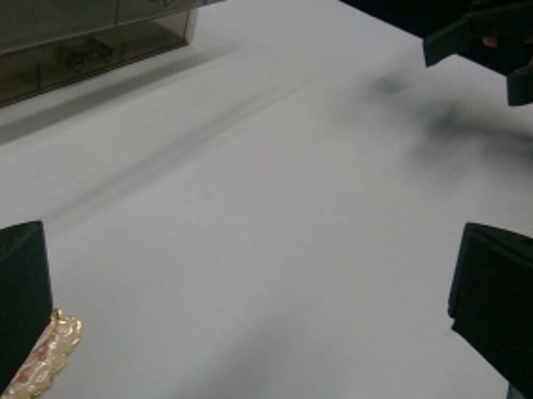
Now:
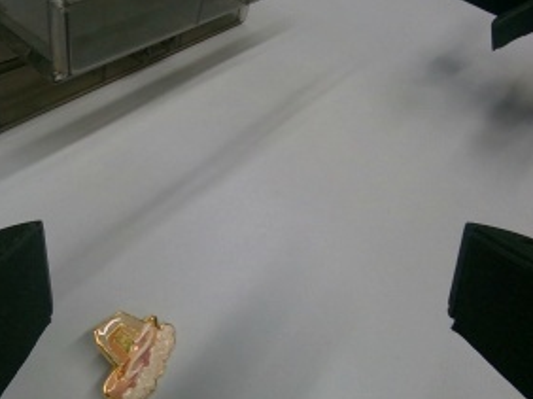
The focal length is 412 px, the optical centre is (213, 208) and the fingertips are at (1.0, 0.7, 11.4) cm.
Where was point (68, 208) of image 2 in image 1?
out of view
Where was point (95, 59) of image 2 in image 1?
[0, 47]
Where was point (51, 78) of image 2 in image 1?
out of view
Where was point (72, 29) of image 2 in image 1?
out of view
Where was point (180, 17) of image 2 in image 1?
[96, 16]
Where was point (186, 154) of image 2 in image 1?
[117, 158]
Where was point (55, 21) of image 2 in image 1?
out of view
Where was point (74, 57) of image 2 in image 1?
out of view
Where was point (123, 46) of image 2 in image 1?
[33, 38]
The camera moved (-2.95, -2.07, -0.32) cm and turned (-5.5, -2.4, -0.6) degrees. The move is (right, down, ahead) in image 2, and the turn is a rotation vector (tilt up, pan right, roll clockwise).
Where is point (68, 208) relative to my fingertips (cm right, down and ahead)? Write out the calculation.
Same point in image 1: out of view, so can't triangulate
Depth by eye ~ 20.1 cm
Right of the camera = (x - centre x) * depth / focal length = (68 - 213) * 20.1 / 412 = -7.1 cm
Down from the camera = (y - centre y) * depth / focal length = (208 - 208) * 20.1 / 412 = 0.0 cm
Offset = (right, down, depth) - fingertips = (-7.1, 0.0, 20.1) - (1.0, 0.7, 11.4) = (-8.1, -0.7, 8.7) cm
Between the fingers? no
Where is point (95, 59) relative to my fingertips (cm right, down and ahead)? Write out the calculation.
Same point in image 1: (0, 47)
Lens distortion: small
Without the rotation = (0, 47) rotated by (5.5, 2.4, 0.6) degrees = (15, 1)
Parallax in x = 15 - 95 = -80 px
Pixels from centre = 15 - 213 = -198 px
Depth = (focal length * move right - pixels from centre * move ahead) / parallax = (412 * (-2.95) - (-198) * (-0.32)) / (-80) = (-1215.4 - 63.36) / (-80) = -1278.76 / (-80) = 16.0 cm
Right of the camera = (x - centre x) * depth / focal length = (95 - 213) * 16.0 / 412 = -4.6 cm
Down from the camera = (y - centre y) * depth / focal length = (59 - 208) * 16.0 / 412 = -5.8 cm
Offset = (right, down, depth) - fingertips = (-4.6, -5.8, 16.0) - (1.0, 0.7, 11.4) = (-5.6, -6.5, 4.6) cm
Between the fingers? no
